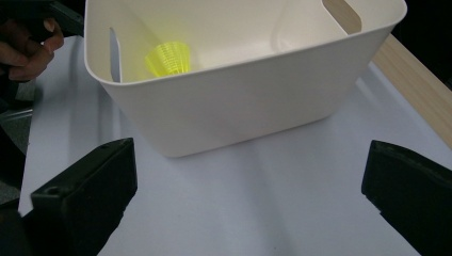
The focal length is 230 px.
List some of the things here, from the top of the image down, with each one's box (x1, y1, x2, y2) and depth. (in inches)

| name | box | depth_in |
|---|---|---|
| white plastic bin | [85, 0, 406, 157] | 6.6 |
| yellow shuttlecock | [145, 42, 191, 77] | 11.9 |

